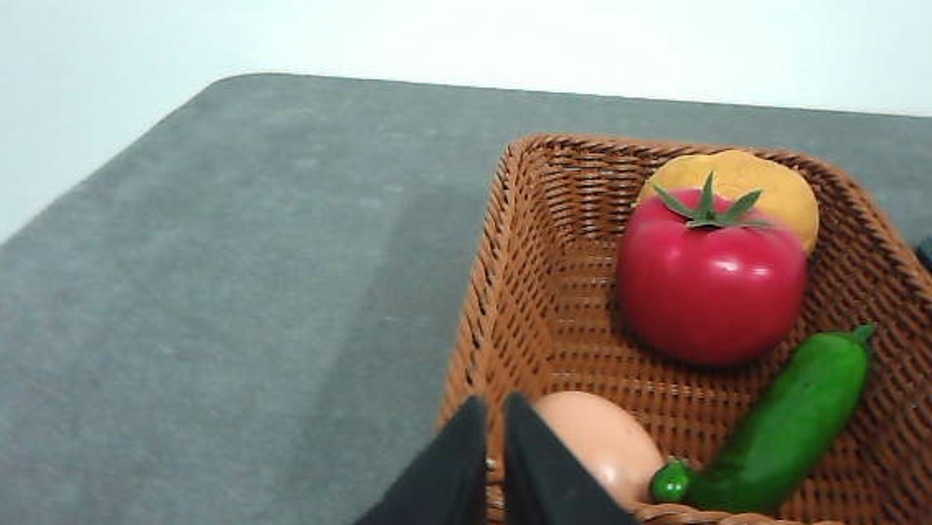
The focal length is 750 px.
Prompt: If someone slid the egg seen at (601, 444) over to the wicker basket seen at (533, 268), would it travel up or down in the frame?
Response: up

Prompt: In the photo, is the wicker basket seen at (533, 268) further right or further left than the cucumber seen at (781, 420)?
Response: left

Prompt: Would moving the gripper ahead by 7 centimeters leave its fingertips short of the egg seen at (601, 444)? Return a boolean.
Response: true

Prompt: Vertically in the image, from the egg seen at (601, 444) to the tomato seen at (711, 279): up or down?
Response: up

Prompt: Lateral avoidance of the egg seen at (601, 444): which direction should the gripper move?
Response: left

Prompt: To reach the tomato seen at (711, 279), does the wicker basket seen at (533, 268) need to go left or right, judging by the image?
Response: right

